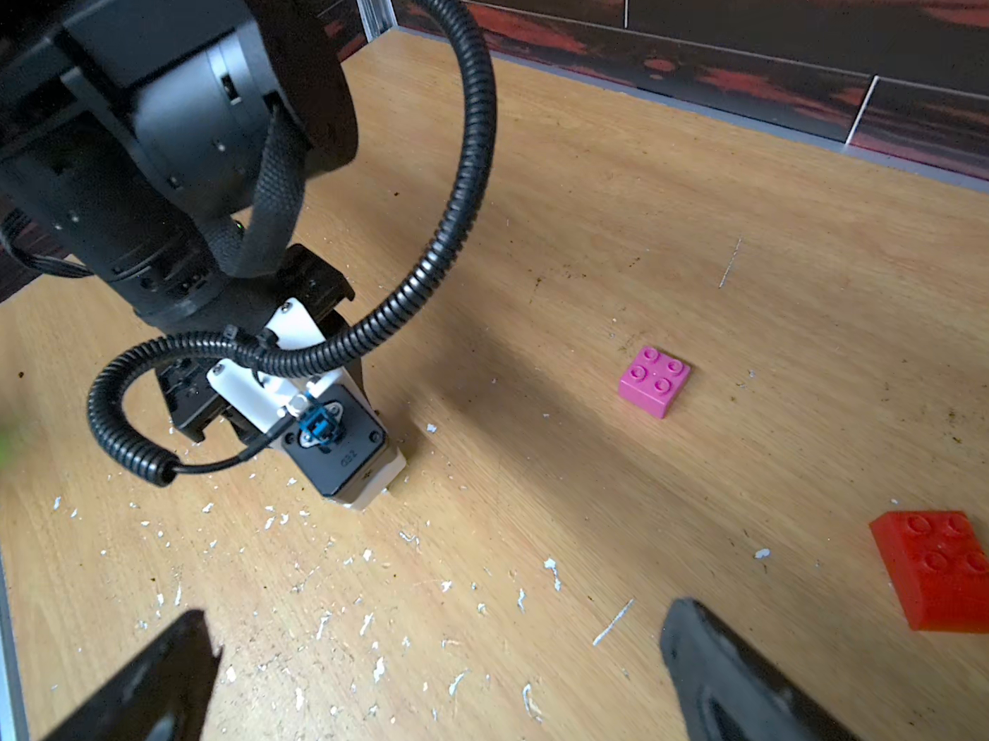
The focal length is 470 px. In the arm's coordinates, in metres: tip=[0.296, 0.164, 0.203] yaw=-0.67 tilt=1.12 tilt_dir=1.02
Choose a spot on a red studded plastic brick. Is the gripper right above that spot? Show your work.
Red studded plastic brick: pixel (946, 583)
Going straight down, the gripper lands at: (513, 697)
Offset right in the image ≈ 0.201 m
Offset up in the image ≈ 0.038 m
Image right, in the arm's axes = (cos(yaw), sin(yaw)) = (cos(-0.67), sin(-0.67)) = (0.784, -0.621)
Image up, in the arm's axes = (-sin(yaw), cos(yaw)) = (0.621, 0.784)
Move = offset right × image right + offset up × image up = 0.201 × (0.784, -0.621) + 0.038 × (0.621, 0.784) = (0.181, -0.095) m
New position = tip + move = (0.296, 0.164) + (0.181, -0.095) = (0.477, 0.069) m
Distance to move = √(0.181² + (-0.095)²) = 0.204 m
Lined up (within 0.02 m)? 0.204 ≥ 0.02, so no
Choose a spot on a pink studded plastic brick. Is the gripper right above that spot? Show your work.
Pink studded plastic brick: pixel (654, 377)
Going straight down, the gripper lands at: (513, 697)
Offset right in the image ≈ 0.107 m
Offset up in the image ≈ 0.158 m
Image right, in the arm's axes = (cos(yaw), sin(yaw)) = (cos(-0.67), sin(-0.67)) = (0.784, -0.621)
Image up, in the arm's axes = (-sin(yaw), cos(yaw)) = (0.621, 0.784)
Move = offset right × image right + offset up × image up = 0.107 × (0.784, -0.621) + 0.158 × (0.621, 0.784) = (0.182, 0.057) m
New position = tip + move = (0.296, 0.164) + (0.182, 0.057) = (0.478, 0.221) m
Distance to move = √(0.182² + 0.057²) = 0.191 m
Lined up (within 0.02 m)? 0.191 ≥ 0.02, so no
